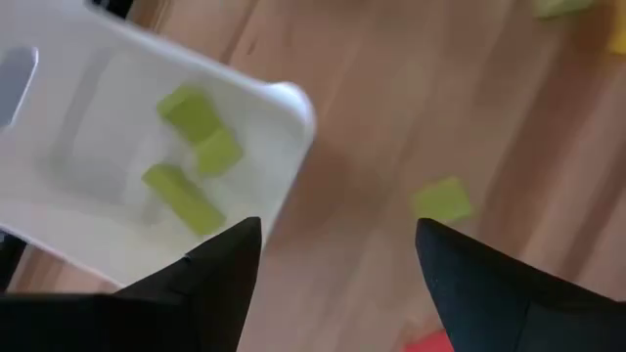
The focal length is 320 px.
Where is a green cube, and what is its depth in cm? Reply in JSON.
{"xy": [163, 177], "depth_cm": 22.3}
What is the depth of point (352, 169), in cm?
24.5
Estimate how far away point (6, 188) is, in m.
0.205
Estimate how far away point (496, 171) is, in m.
0.238
